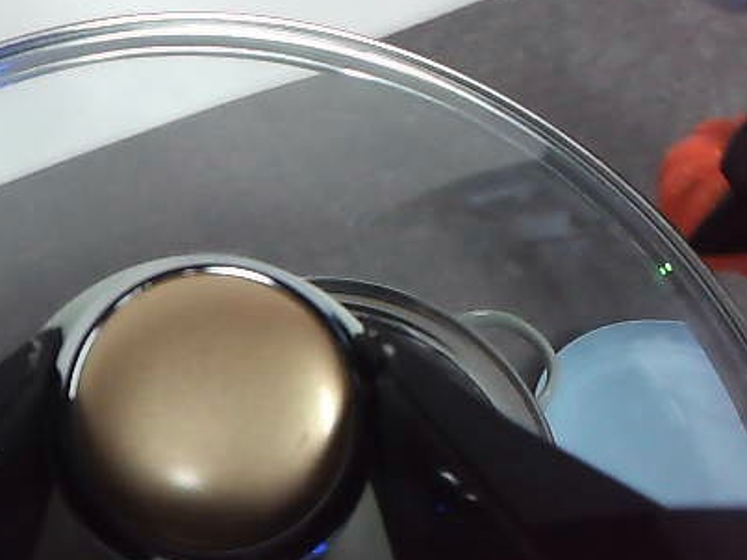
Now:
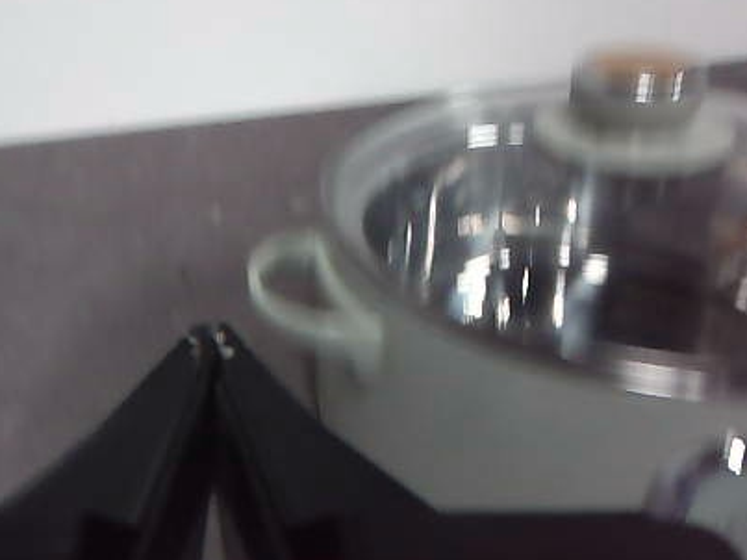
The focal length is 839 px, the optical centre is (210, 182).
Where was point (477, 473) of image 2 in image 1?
out of view
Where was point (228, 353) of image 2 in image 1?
on the gripper
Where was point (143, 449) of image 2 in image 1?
on the gripper
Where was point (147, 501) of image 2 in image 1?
on the gripper
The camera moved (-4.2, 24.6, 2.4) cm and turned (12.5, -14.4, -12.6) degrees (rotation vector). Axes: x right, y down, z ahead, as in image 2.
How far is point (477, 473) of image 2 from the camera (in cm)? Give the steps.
Match in image 1: out of view, so can't triangulate
Depth ≈ 29.3 cm
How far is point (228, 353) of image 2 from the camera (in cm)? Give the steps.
Match in image 1: it moves with the camera, so can't triangulate
Depth ≈ 11.9 cm
